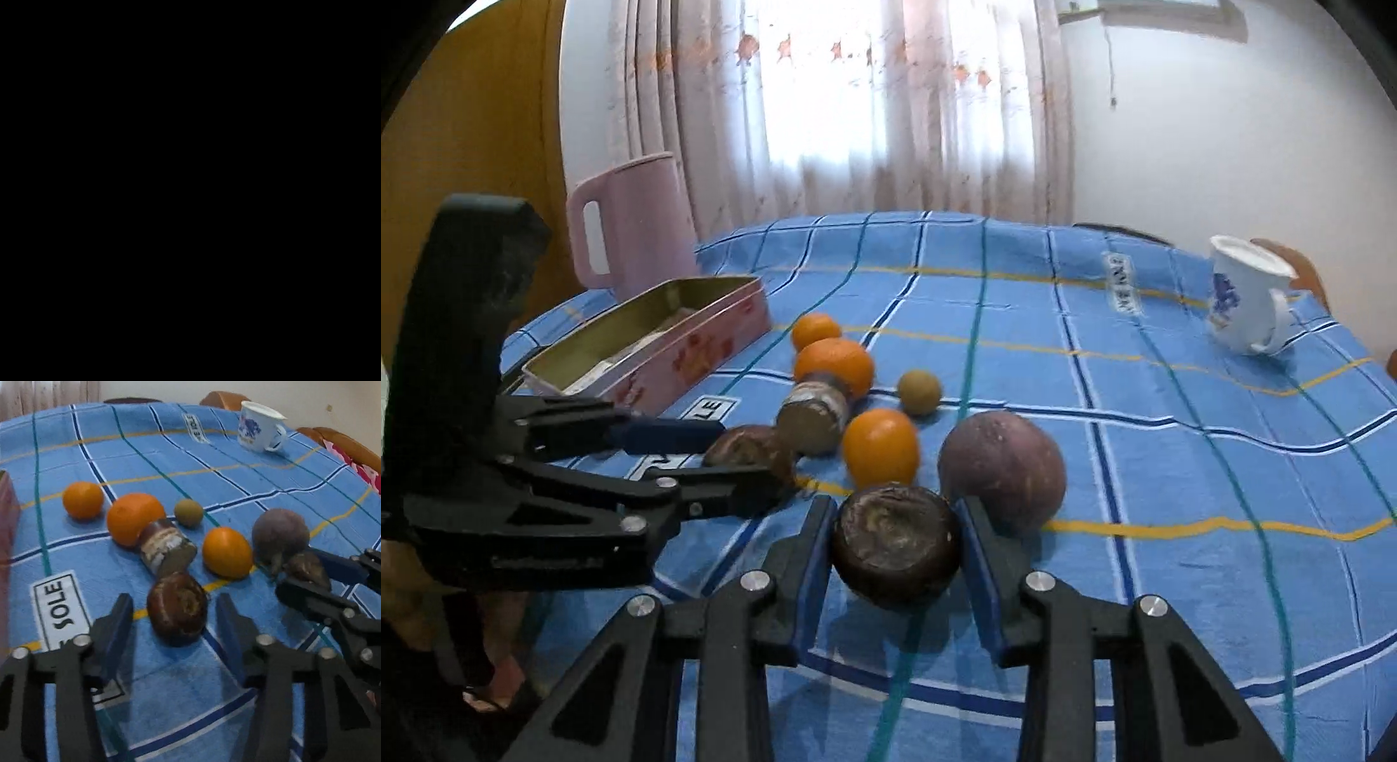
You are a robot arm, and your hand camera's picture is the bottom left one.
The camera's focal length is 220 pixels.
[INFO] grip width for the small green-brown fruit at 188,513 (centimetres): 2.7
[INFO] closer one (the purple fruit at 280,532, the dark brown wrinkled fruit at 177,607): dark brown wrinkled fruit
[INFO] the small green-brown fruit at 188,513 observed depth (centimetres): 18.9
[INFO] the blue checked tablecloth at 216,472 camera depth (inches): 11.3
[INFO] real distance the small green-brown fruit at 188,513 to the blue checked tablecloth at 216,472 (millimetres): 130
